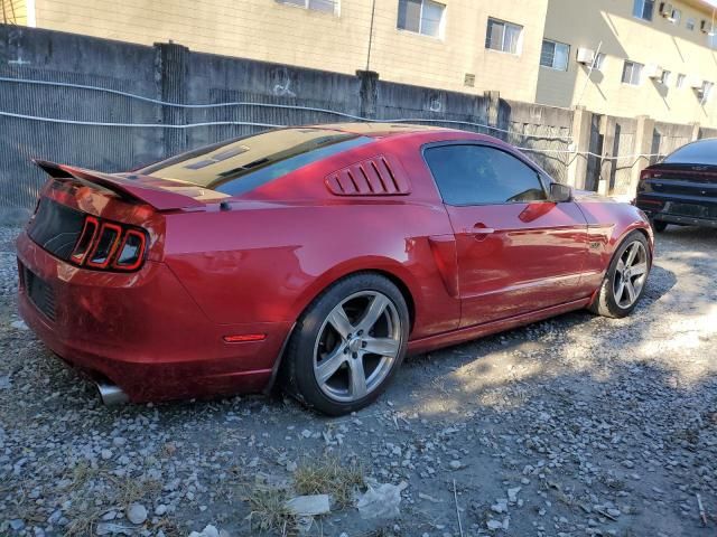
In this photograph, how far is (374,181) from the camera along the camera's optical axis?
3289 millimetres

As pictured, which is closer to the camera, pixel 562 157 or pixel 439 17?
pixel 562 157

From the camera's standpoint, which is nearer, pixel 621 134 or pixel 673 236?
pixel 673 236

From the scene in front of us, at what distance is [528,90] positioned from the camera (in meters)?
19.4

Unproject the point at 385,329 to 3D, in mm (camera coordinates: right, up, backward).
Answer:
(145, -323, -3299)

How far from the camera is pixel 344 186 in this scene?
124 inches

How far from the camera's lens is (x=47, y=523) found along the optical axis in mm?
2234

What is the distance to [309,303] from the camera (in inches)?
115

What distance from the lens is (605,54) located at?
22531 millimetres

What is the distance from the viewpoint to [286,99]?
8852 millimetres

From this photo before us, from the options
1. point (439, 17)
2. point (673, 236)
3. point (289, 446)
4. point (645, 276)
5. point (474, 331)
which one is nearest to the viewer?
point (289, 446)

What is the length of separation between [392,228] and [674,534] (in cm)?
181

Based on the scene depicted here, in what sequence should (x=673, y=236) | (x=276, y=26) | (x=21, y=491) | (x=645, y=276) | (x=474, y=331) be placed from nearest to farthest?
(x=21, y=491), (x=474, y=331), (x=645, y=276), (x=673, y=236), (x=276, y=26)

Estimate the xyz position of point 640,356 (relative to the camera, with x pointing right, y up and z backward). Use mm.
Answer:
(1925, -601, -4262)

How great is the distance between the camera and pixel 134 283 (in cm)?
251

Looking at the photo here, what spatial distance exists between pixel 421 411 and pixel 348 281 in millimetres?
841

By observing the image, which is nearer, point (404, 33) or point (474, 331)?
point (474, 331)

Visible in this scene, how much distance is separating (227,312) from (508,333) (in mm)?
2484

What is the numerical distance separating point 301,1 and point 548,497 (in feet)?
42.4

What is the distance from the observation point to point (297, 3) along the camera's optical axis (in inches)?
528

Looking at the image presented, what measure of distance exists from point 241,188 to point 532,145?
438 inches

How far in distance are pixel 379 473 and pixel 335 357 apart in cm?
61

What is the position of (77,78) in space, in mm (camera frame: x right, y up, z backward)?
(-3186, 2156, -7082)
